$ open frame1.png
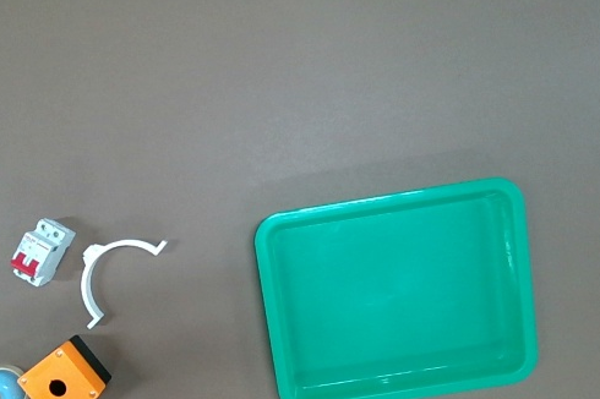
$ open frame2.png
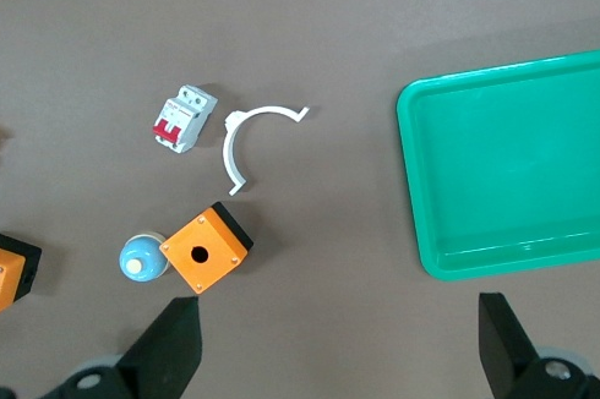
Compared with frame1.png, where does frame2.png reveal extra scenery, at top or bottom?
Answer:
bottom
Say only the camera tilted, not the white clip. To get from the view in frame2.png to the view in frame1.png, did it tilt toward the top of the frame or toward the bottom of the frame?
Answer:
toward the top of the frame
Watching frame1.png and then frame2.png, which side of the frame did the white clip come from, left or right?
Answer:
left
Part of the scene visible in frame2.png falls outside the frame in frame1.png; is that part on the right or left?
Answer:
left
